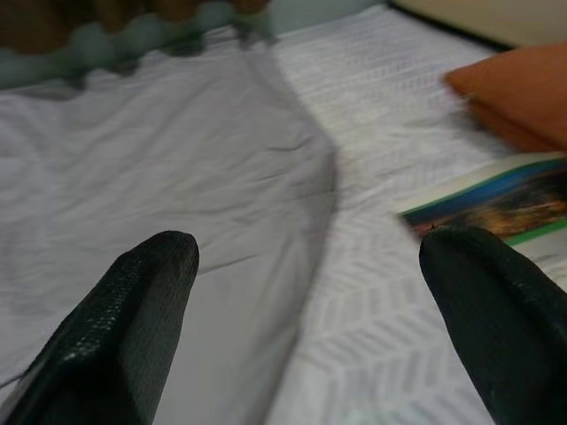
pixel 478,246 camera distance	80 millimeters
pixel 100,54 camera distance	836 millimeters
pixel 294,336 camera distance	322 millimeters
